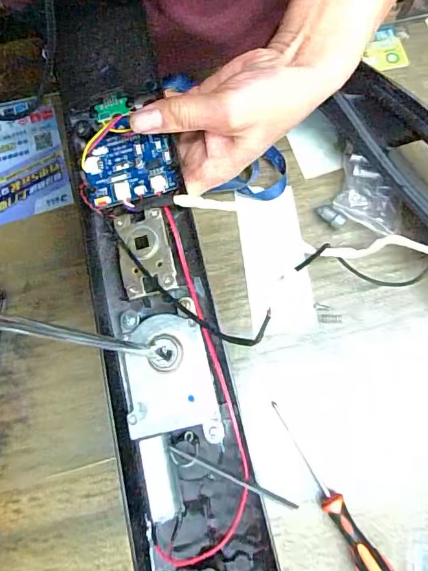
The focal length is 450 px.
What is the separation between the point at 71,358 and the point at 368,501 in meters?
0.267

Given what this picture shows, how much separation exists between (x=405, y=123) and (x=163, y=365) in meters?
0.282

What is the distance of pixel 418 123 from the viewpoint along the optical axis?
0.367 metres

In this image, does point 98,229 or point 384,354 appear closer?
point 98,229

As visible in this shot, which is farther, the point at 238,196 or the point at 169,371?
the point at 238,196

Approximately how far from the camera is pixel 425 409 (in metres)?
0.414

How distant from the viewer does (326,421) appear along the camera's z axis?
408mm

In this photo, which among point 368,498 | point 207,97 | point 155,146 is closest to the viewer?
point 207,97

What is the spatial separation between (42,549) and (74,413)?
0.327ft

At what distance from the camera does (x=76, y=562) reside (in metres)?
0.397

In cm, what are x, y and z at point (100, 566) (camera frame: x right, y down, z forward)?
(-9.0, 20.8, 39.5)

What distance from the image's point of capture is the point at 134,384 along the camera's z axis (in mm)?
277

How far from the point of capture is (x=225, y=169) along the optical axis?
29.4 cm

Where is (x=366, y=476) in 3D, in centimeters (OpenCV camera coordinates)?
(11.8, 14.2, 40.1)

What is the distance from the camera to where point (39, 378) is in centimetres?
42.1

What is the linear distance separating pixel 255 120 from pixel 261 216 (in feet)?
0.577

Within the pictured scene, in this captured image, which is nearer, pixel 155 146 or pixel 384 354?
pixel 155 146

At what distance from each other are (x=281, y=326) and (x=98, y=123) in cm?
23.8

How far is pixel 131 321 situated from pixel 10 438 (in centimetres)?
21.2

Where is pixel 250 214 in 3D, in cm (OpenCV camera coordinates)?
(3.5, -7.5, 44.0)

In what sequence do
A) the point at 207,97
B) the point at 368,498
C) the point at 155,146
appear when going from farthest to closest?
the point at 368,498 > the point at 155,146 > the point at 207,97

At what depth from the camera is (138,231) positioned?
0.283m

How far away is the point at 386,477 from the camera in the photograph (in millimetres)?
402
